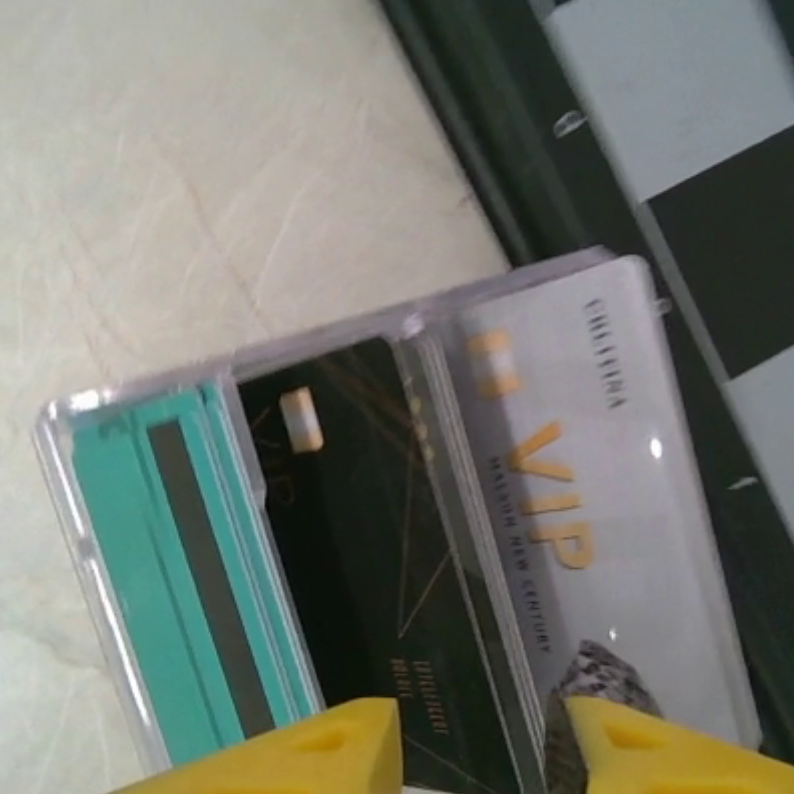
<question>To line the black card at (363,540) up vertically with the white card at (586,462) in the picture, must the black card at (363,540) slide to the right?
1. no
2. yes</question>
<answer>2</answer>
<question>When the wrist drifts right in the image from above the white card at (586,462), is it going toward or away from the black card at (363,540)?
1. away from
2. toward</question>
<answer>1</answer>
